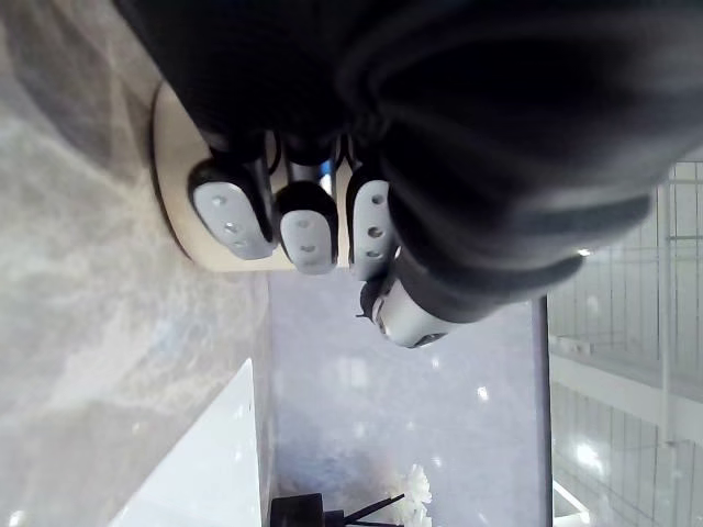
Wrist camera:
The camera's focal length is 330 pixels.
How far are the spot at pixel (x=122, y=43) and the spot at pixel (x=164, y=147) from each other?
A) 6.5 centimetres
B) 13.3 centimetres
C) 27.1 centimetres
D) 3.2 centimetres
D
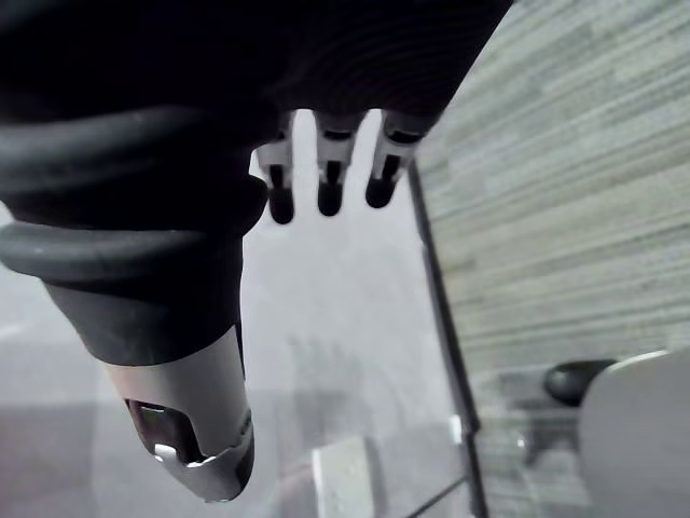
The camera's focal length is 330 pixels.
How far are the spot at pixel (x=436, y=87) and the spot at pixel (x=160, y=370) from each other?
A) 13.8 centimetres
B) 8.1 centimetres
B
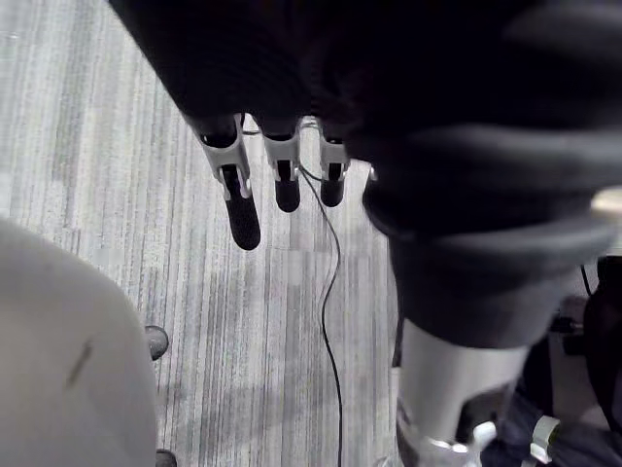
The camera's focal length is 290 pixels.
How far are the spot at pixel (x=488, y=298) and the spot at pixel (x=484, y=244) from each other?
1.5 centimetres.
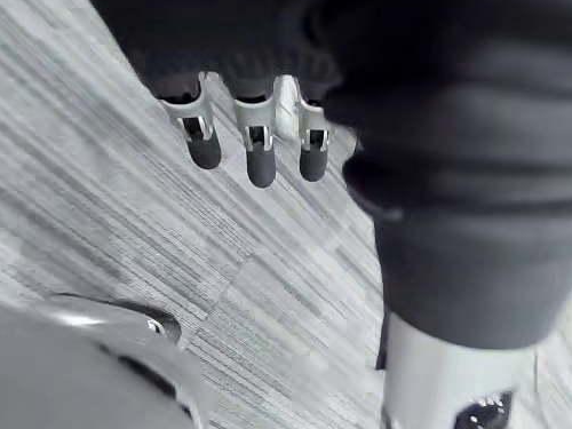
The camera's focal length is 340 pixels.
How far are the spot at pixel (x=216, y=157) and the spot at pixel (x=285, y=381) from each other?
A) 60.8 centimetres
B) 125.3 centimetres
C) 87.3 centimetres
A
